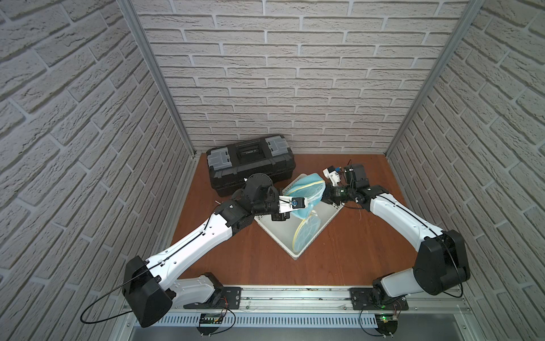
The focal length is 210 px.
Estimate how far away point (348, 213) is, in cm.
98.0
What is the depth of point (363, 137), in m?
1.185
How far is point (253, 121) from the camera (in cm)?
110.5
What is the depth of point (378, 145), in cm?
122.8
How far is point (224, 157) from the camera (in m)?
0.966
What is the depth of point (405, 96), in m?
0.987
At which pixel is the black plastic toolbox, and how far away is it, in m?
(229, 168), 0.930 m
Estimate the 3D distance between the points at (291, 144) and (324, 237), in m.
0.566
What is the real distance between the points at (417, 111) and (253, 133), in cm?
84.3
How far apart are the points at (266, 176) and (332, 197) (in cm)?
30.6
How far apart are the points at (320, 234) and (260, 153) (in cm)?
46.5
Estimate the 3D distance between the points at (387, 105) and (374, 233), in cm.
62.6
